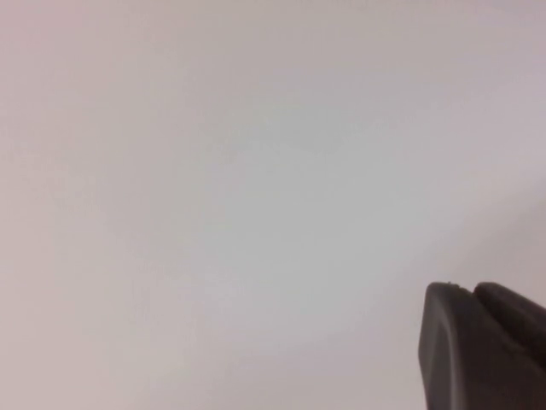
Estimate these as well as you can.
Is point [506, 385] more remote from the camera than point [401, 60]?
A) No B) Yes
A) No
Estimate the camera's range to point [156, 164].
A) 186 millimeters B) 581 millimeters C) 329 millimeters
C) 329 millimeters
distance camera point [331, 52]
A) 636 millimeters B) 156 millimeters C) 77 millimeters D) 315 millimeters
D) 315 millimeters
